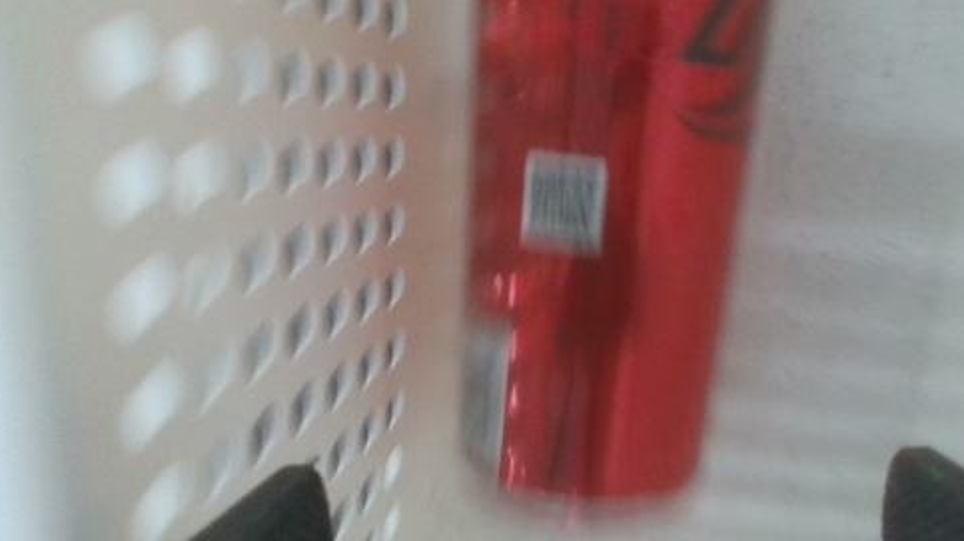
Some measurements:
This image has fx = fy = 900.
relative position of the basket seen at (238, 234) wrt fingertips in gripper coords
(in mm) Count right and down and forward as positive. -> (-62, -23, 48)
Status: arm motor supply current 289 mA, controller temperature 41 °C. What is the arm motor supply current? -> 289 mA
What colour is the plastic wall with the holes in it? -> It is a pale, off-white colour.
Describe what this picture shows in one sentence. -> A blurry close-up shows a shiny red can-like item with a small white sticker, next to a pale plastic wall full of holes, with dark gripper tips at the lower edges.
